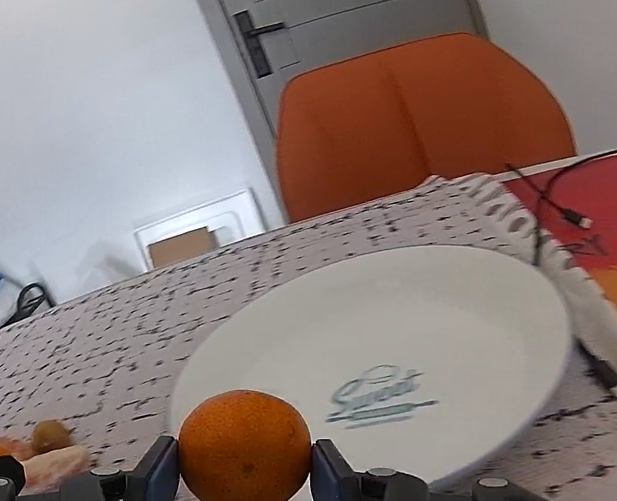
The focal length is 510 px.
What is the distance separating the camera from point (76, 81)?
64.96 inches

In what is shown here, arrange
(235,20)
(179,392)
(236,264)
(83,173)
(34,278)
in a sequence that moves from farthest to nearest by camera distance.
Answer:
1. (34,278)
2. (83,173)
3. (235,20)
4. (236,264)
5. (179,392)

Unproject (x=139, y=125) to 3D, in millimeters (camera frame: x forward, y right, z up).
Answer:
(1713, -576, 453)

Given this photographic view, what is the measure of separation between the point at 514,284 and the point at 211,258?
370 mm

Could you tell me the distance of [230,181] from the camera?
5.871 feet

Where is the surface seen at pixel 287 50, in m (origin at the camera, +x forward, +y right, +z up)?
(1.629, -0.054, 0.666)

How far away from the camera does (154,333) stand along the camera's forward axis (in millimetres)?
422

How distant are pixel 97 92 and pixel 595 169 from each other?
5.394 ft

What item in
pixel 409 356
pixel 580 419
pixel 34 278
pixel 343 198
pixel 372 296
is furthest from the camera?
pixel 34 278

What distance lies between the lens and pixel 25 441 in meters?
0.32

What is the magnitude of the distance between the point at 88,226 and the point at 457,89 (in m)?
1.51

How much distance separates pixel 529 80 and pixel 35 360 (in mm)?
788

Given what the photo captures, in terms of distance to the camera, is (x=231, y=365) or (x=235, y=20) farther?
(x=235, y=20)

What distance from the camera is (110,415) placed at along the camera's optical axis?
0.33 metres

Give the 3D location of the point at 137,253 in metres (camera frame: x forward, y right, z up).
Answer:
(1.874, -0.641, -0.001)

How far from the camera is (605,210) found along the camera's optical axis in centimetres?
39.2

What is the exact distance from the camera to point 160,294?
1.667 ft

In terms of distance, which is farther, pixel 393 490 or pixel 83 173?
pixel 83 173

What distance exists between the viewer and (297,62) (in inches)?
64.69

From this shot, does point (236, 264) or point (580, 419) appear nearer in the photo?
point (580, 419)

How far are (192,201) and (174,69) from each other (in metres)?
0.48

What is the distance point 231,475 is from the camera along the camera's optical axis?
114mm

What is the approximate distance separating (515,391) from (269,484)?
138 mm
